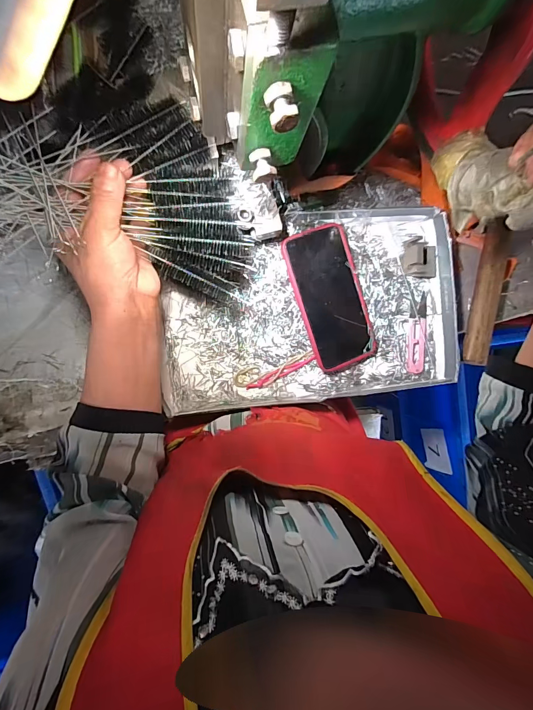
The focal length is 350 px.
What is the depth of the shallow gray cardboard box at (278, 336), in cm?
40.9
